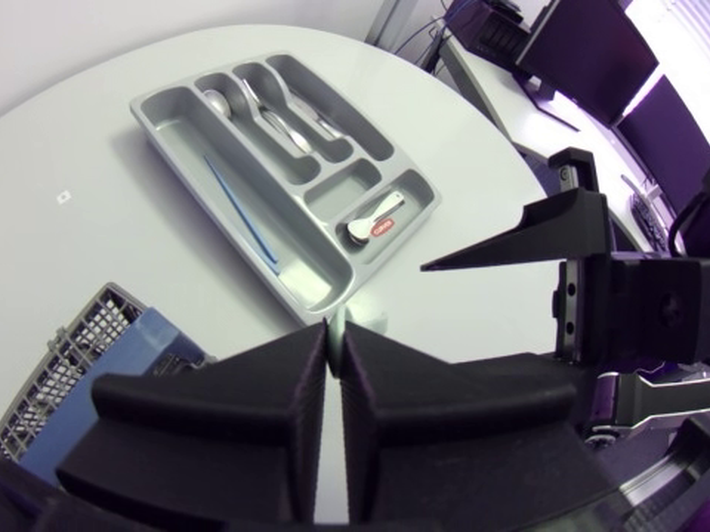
Query: Find the depth of the organizer near (191, 148). (in cm) Digits only.
Result: 38.3
Query: Find the depth of point (354, 203). (in cm) Digits only.
Result: 39.2
Query: Find the depth of point (332, 466). (in cm) Digits only.
Result: 29.2
Query: Find the depth of point (596, 133). (in cm) Digits only.
Result: 126.5
Query: Find the depth of point (487, 297). (in cm) Digits only.
Result: 46.7
Query: Find the depth of point (323, 127). (in cm) Digits only.
Result: 47.8
Query: Now find how far the organizer near (191, 148) is from point (354, 203). (in cm) Digits only.
Result: 22.7
Query: checking depth order, point (468, 95) or point (227, 33) nearer the camera?
Result: point (227, 33)
